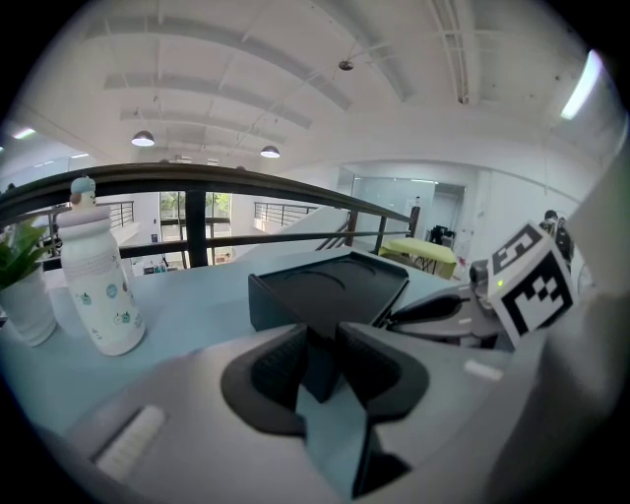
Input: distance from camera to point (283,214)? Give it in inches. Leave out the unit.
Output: 203.8
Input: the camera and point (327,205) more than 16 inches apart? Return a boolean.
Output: True
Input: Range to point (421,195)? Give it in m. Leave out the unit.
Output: 3.781
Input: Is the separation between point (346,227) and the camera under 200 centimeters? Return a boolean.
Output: False
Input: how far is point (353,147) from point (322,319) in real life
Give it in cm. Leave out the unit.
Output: 398.8
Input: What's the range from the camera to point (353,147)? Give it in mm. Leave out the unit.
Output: 3079
